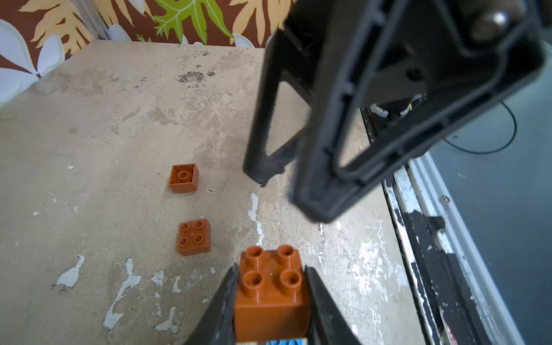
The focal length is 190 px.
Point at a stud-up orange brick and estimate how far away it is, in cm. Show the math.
Location: (194, 231)
Edge pixels: (178, 237), (210, 237)
Size in the image = 210 - 178 = 32 px
Real size ≈ 3.7 cm
Depth = focal length * real size / size in the image = 190 * 3.7 / 32 = 22.0 cm
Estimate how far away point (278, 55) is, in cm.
10.8
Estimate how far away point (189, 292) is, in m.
0.208
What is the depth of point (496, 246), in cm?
23.7
